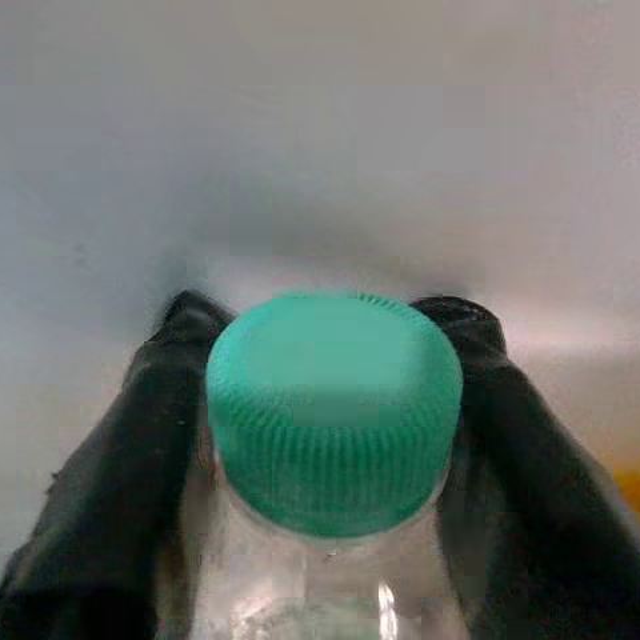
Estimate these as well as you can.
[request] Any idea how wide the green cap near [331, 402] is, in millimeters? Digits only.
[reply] 31
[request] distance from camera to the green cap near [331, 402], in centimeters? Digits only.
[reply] 6.4
